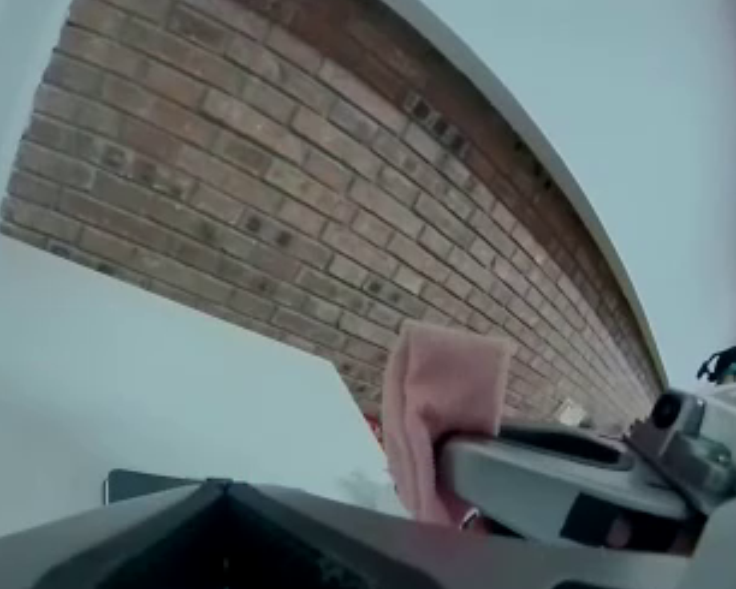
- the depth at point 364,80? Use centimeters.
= 73.6
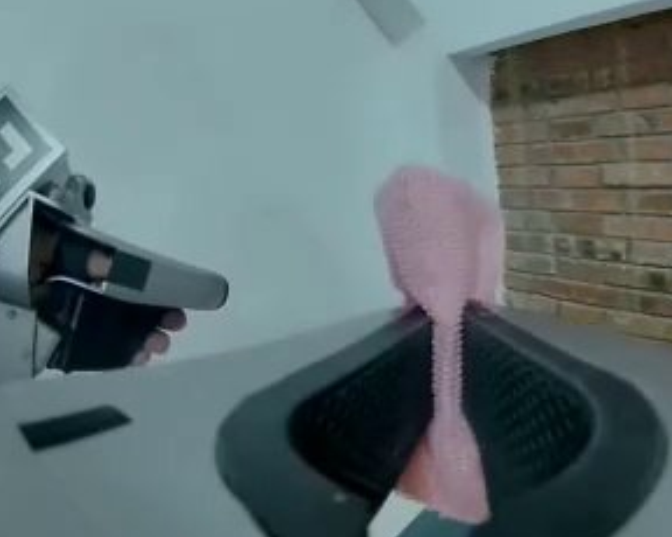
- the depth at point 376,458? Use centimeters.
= 9.6
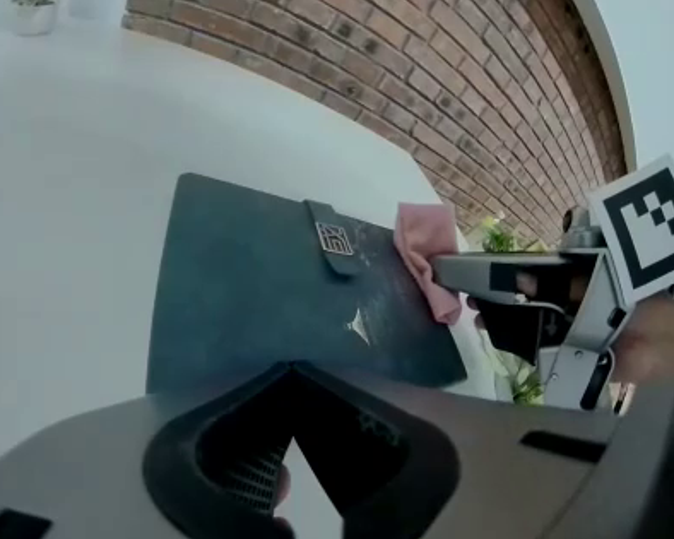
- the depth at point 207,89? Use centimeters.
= 23.9
